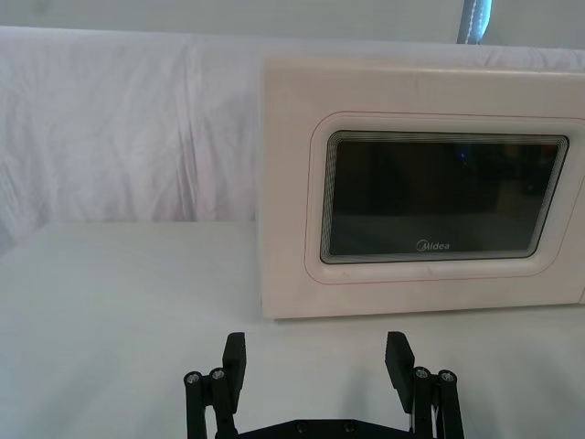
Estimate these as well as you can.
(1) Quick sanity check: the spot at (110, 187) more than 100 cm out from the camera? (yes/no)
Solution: no
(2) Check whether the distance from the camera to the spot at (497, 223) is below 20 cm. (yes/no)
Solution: no
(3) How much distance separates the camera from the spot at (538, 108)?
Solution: approximately 30.7 cm
